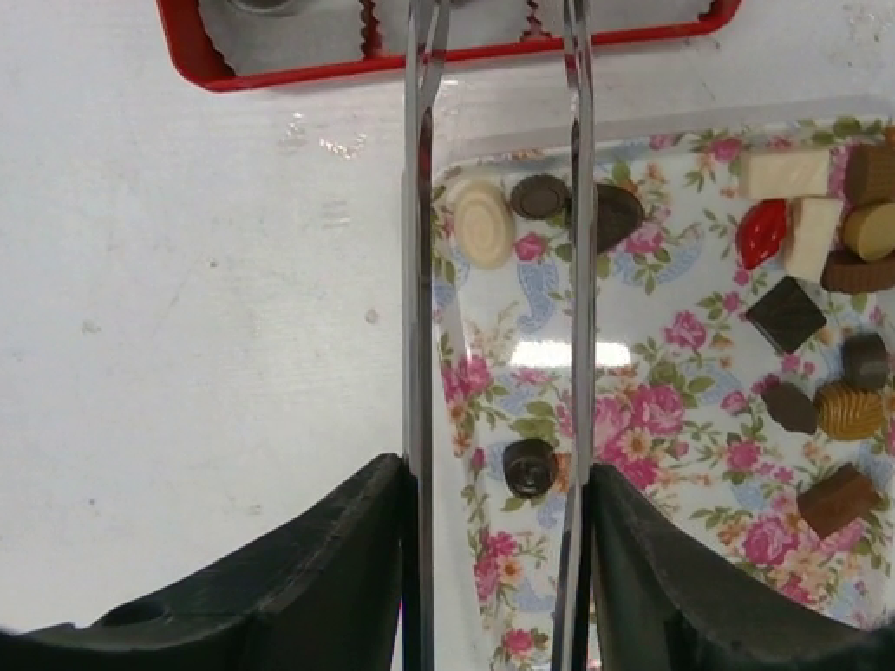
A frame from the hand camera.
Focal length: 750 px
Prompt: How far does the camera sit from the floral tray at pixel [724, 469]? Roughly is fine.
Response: 38 cm

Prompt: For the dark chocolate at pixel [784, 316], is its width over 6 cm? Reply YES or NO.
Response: NO

